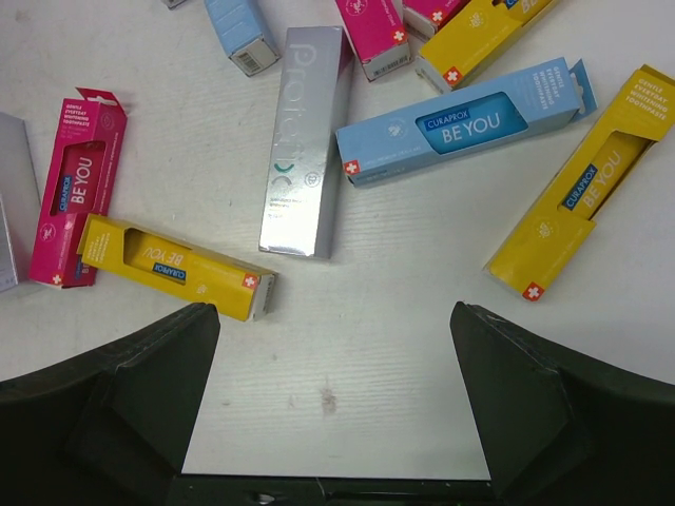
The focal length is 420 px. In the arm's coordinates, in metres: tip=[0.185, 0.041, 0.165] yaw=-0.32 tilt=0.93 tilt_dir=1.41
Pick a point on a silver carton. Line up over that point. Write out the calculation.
Silver carton: pixel (303, 181)
Spot straight below the gripper: (377, 285)
Offset right in the picture ≈ -0.049 m
Offset up in the picture ≈ 0.073 m
Picture right, in the arm's axes = (cos(yaw), sin(yaw)) = (cos(-0.32), sin(-0.32)) = (0.949, -0.315)
Picture up, in the arm's axes = (-sin(yaw), cos(yaw)) = (0.315, 0.949)
Move = offset right × picture right + offset up × picture up = -0.049 × (0.949, -0.315) + 0.073 × (0.315, 0.949) = (-0.024, 0.085) m
Target = tip + move = (0.185, 0.041) + (-0.024, 0.085) = (0.161, 0.126) m
Length of the move = √((-0.024)² + 0.085²) = 0.088 m
Lined up already (within 0.02 m)? 0.088 ≥ 0.02, so no
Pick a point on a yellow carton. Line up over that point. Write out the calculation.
Yellow carton: pixel (556, 226)
Spot straight below the gripper: (377, 285)
Offset right in the picture ≈ 0.116 m
Offset up in the picture ≈ 0.038 m
Picture right, in the arm's axes = (cos(yaw), sin(yaw)) = (cos(-0.32), sin(-0.32)) = (0.949, -0.315)
Picture up, in the arm's axes = (-sin(yaw), cos(yaw)) = (0.315, 0.949)
Move = offset right × picture right + offset up × picture up = 0.116 × (0.949, -0.315) + 0.038 × (0.315, 0.949) = (0.122, 0.000) m
Target = tip + move = (0.185, 0.041) + (0.122, 0.000) = (0.307, 0.041) m
Length of the move = √(0.122² + 0.000²) = 0.122 m
Lined up already (within 0.02 m)? 0.122 ≥ 0.02, so no
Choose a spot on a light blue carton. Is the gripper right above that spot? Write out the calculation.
Light blue carton: pixel (535, 100)
Spot straight below the gripper: (377, 285)
Offset right in the picture ≈ 0.106 m
Offset up in the picture ≈ 0.121 m
Picture right, in the arm's axes = (cos(yaw), sin(yaw)) = (cos(-0.32), sin(-0.32)) = (0.949, -0.315)
Picture up, in the arm's axes = (-sin(yaw), cos(yaw)) = (0.315, 0.949)
Move = offset right × picture right + offset up × picture up = 0.106 × (0.949, -0.315) + 0.121 × (0.315, 0.949) = (0.139, 0.081) m
Target = tip + move = (0.185, 0.041) + (0.139, 0.081) = (0.324, 0.122) m
Length of the move = √(0.139² + 0.081²) = 0.161 m
Lined up (within 0.02 m)? 0.161 ≥ 0.02, so no
